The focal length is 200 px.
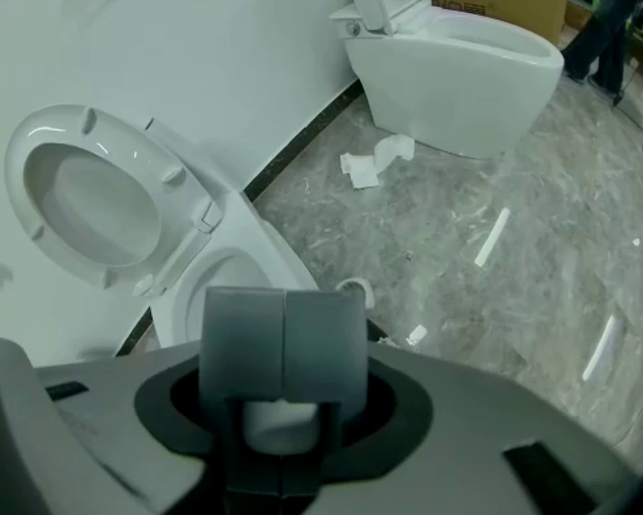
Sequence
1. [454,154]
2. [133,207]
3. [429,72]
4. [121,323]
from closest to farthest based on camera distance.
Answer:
[133,207]
[429,72]
[454,154]
[121,323]

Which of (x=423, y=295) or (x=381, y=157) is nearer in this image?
(x=423, y=295)

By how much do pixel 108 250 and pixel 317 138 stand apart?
0.941 meters

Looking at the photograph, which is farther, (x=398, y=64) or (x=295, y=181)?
(x=295, y=181)

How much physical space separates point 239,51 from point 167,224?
2.063ft

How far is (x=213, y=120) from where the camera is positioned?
52.0 cm

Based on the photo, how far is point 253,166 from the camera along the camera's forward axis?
770 mm

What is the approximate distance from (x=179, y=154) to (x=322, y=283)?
56.5 centimetres

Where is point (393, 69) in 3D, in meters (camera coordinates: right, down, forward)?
(0.254, -0.573, 0.451)

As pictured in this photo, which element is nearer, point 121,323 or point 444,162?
point 444,162

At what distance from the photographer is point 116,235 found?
291mm

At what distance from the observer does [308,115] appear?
77.1cm

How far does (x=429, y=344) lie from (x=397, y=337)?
98mm

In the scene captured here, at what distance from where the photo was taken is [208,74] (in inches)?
15.70

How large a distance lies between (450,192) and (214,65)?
2.950 ft

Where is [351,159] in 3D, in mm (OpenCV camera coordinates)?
(134, -400, 757)

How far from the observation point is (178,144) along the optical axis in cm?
31.0

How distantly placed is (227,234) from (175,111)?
489mm

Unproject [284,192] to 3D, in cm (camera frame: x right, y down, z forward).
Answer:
(-16.1, -29.4, 84.2)

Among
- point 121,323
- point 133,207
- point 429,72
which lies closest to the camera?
point 133,207

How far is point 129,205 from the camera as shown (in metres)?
0.281

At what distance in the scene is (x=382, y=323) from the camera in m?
0.594

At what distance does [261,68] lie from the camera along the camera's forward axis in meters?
0.492
